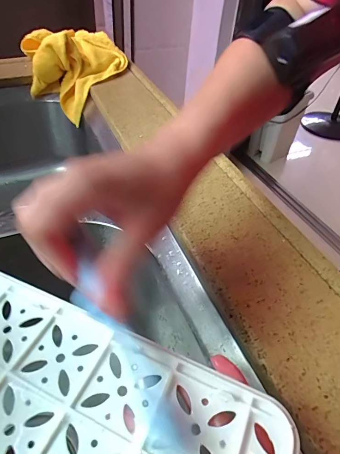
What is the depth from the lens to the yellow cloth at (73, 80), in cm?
58.0
